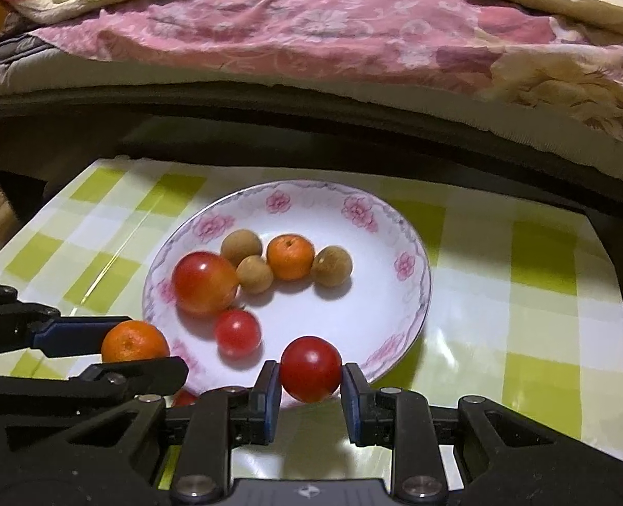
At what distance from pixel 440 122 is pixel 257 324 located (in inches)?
7.93

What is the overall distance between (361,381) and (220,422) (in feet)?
0.18

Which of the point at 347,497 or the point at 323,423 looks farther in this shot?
the point at 323,423

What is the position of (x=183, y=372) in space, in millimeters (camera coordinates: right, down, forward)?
(-56, 52, 156)

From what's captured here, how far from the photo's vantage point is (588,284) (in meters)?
0.24

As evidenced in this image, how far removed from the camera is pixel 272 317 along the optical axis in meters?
0.25

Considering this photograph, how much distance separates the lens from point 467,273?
0.26 metres

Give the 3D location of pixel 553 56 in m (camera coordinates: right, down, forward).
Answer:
(0.150, -0.126, 0.182)

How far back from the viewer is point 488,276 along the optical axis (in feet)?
0.84

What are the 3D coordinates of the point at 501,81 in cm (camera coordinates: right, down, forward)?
(12.3, -11.4, 21.1)

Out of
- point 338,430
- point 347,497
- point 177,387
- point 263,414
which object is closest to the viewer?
point 347,497

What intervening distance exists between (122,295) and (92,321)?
0.422ft

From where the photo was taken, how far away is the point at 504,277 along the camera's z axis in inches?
10.03

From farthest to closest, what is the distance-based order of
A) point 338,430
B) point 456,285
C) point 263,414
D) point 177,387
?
point 456,285, point 338,430, point 177,387, point 263,414

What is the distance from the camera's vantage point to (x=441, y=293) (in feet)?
0.83

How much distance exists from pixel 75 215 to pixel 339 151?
280 mm

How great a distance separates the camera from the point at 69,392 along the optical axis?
90 millimetres

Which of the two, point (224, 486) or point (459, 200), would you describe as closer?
point (224, 486)

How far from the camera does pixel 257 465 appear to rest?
7.30 inches

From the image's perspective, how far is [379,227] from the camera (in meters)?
0.27

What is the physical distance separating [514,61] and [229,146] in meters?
0.27

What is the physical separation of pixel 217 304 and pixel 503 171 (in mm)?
228

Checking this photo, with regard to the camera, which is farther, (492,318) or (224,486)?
(492,318)
